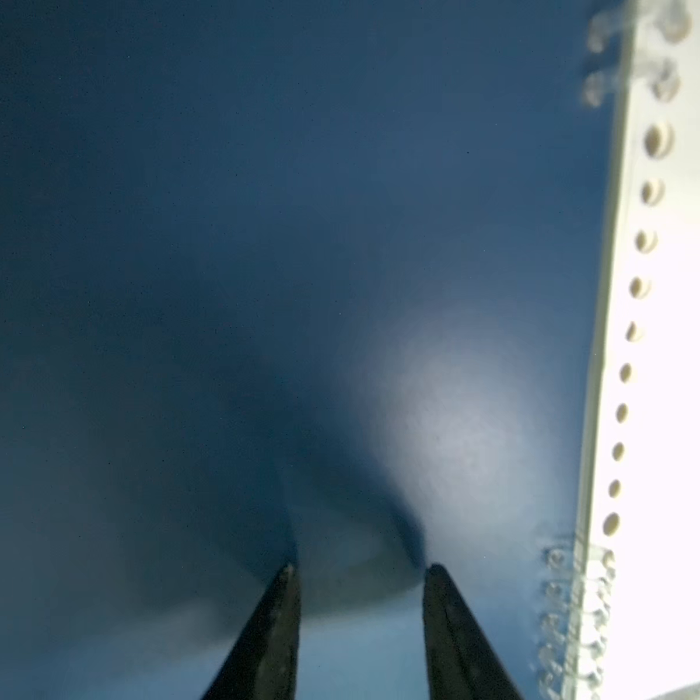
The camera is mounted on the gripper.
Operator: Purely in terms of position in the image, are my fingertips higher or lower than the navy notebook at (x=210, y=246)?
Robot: lower
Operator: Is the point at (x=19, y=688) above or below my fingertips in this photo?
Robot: below
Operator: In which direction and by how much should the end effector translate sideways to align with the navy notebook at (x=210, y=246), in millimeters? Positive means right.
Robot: -31
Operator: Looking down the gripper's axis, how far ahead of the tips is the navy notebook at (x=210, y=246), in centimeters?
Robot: 1.9
